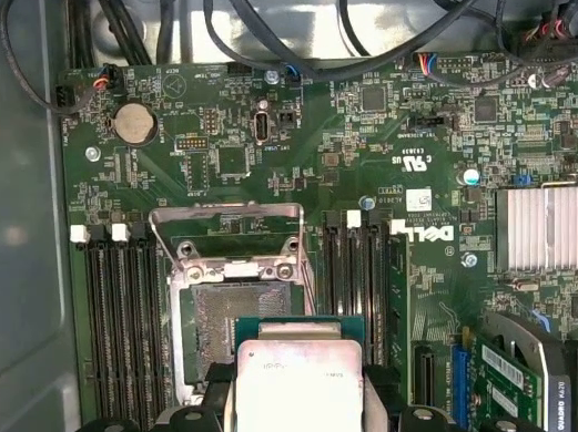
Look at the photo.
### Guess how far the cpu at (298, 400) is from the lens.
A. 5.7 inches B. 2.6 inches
A. 5.7 inches

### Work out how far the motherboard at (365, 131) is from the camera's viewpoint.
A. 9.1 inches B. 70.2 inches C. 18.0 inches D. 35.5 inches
A. 9.1 inches

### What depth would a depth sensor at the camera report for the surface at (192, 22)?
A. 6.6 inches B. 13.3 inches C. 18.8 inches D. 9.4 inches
D. 9.4 inches

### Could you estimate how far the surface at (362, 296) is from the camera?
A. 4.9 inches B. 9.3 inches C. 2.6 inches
B. 9.3 inches

